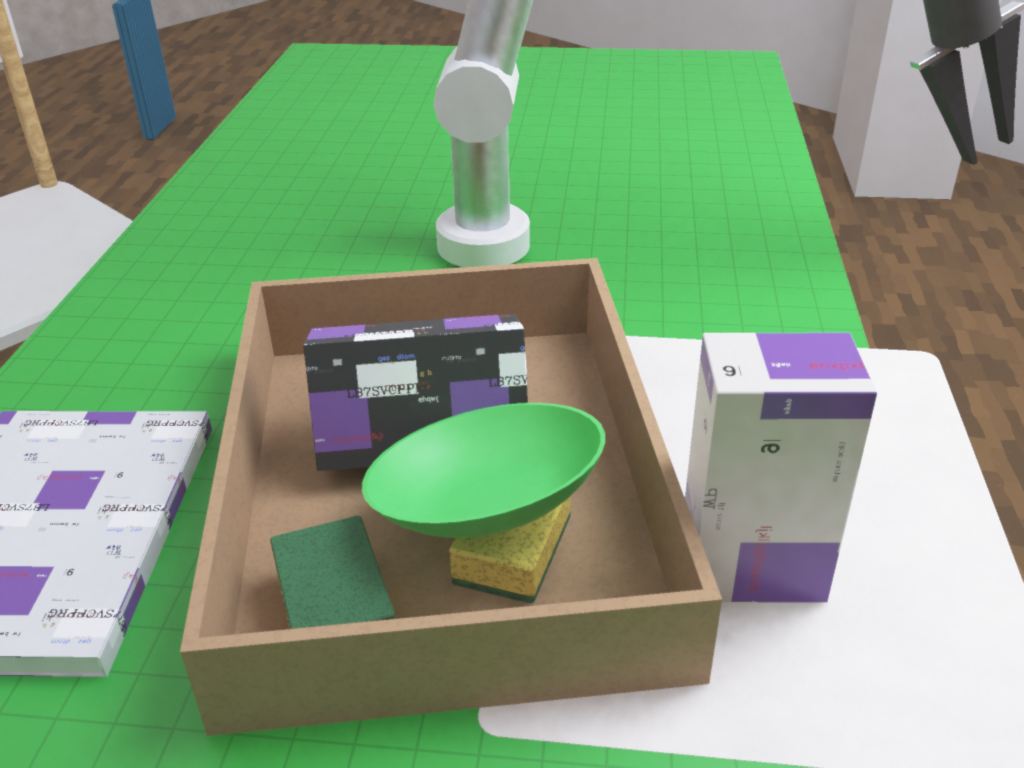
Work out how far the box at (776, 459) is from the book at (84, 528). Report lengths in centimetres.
~47.2 centimeters
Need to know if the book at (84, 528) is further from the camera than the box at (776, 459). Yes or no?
yes
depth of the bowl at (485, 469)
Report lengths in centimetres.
~72.4 centimeters
